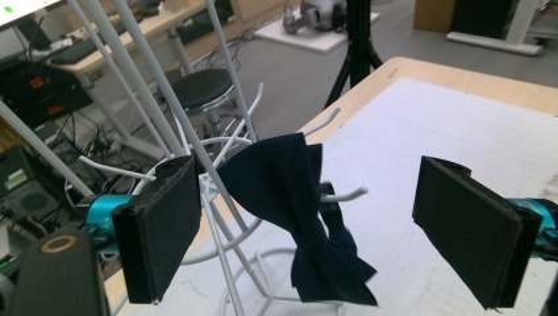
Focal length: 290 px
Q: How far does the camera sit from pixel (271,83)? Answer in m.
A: It's about 1.99 metres away.
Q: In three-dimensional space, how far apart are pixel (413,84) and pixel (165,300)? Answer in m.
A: ~0.55 metres
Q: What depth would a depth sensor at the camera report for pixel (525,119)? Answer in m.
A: Depth: 0.44 metres.
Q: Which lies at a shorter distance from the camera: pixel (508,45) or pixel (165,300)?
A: pixel (165,300)
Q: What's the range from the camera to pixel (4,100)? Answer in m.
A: Somewhere near 1.99 metres.
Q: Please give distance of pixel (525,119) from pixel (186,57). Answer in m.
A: That's roughly 1.75 metres.
